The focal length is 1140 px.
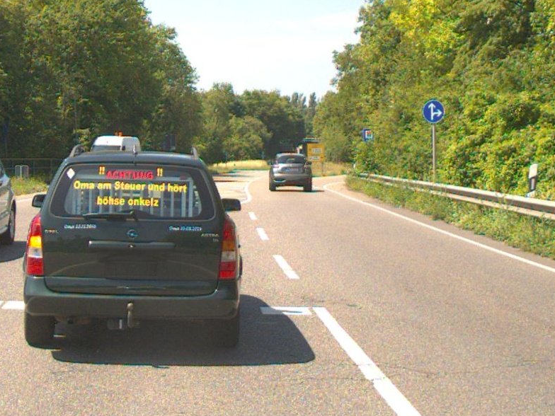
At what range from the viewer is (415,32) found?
2005 inches

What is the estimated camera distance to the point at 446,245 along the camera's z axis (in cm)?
1910

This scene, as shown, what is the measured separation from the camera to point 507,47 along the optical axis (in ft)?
123

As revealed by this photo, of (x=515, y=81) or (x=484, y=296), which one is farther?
(x=515, y=81)

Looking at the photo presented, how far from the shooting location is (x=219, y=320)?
8.79 meters

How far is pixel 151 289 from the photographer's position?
7.98 meters

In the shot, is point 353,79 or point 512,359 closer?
point 512,359

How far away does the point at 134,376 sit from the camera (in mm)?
7611

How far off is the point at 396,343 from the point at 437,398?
6.32 ft

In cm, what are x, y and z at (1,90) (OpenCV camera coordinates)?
(-1501, -608, 6103)

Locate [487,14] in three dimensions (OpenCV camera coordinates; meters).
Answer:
(7.87, -6.97, 43.56)

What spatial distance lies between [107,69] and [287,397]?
235 feet

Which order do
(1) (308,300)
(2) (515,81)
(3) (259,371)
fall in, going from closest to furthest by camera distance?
(3) (259,371) → (1) (308,300) → (2) (515,81)

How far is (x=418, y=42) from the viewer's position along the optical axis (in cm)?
4488

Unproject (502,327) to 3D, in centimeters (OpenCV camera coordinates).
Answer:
(194, 98, 1020)

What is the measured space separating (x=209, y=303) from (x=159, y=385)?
71 centimetres

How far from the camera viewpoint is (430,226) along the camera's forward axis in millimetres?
23826

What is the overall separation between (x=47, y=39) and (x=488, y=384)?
220 ft

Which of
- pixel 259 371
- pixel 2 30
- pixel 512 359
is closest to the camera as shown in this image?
pixel 259 371

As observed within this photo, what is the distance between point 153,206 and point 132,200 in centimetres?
54

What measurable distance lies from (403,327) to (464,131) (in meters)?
23.2

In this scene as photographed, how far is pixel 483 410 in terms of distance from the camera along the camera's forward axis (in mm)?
6938

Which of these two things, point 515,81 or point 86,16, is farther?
point 86,16
